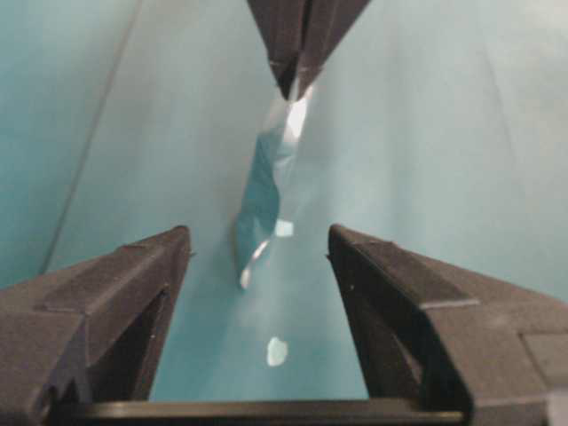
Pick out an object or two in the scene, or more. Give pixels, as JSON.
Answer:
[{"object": "thin mirror strip", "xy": [262, 196]}]

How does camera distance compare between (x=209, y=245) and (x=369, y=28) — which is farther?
(x=369, y=28)

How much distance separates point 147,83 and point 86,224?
13.6cm

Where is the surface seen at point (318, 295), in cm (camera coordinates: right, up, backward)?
(2.7, -5.4, -34.9)

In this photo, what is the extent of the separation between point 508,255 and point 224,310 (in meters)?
0.193

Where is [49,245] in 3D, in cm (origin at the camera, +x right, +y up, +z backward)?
(-14.1, -2.3, -35.3)

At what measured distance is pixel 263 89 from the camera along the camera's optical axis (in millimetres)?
447

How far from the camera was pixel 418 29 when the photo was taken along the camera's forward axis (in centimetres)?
51.8

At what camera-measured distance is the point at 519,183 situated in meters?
0.417

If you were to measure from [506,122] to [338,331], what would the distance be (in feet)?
0.780

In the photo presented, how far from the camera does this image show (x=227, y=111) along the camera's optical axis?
0.429m

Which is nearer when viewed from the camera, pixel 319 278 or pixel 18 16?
pixel 319 278

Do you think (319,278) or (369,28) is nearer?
(319,278)

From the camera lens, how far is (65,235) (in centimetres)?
35.9

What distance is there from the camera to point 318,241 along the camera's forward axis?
371 millimetres

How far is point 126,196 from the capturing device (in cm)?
38.0

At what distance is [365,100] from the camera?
451mm

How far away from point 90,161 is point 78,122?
1.61 inches
